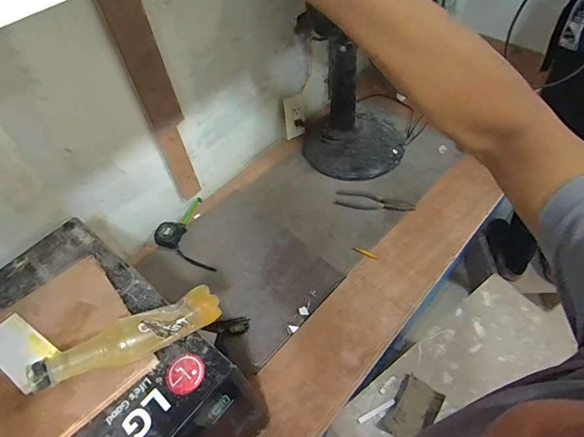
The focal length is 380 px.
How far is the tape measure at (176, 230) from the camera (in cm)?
97.6
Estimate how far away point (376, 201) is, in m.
1.005
